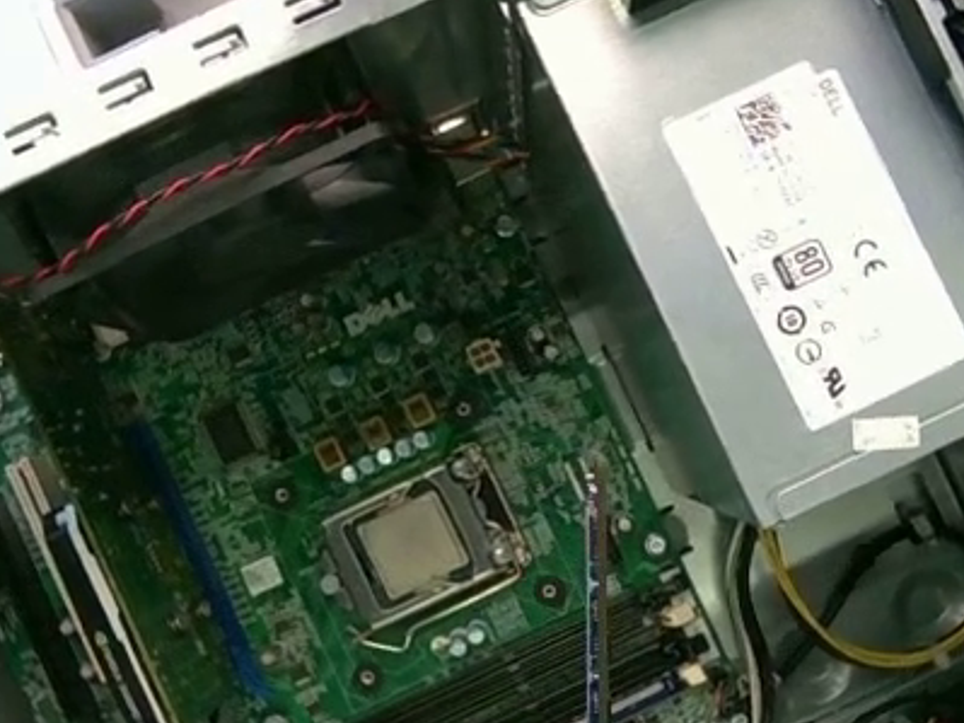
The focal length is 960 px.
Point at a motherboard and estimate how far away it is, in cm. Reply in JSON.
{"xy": [274, 550], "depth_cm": 35.6}
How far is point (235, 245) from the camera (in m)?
0.252
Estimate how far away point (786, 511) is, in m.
0.217
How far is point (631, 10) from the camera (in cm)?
21.9
